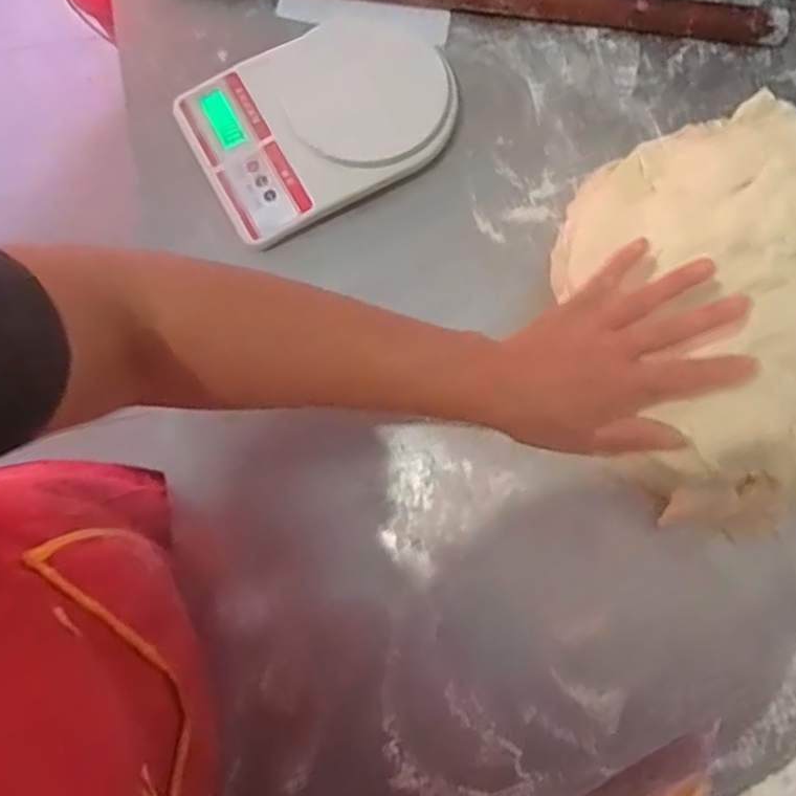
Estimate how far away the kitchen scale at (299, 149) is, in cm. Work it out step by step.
Opposite edges: (206, 178), (445, 57)
Actual span ≈ 22.9 cm
Span in pixels = sqrt((445 - 206)^2 + (178 - 57)^2) = 268 px
Focal length ≈ 730 px
Distance = focal length * actual span / span in pixels = 730 * 22.9 / 268 = 62.4 cm
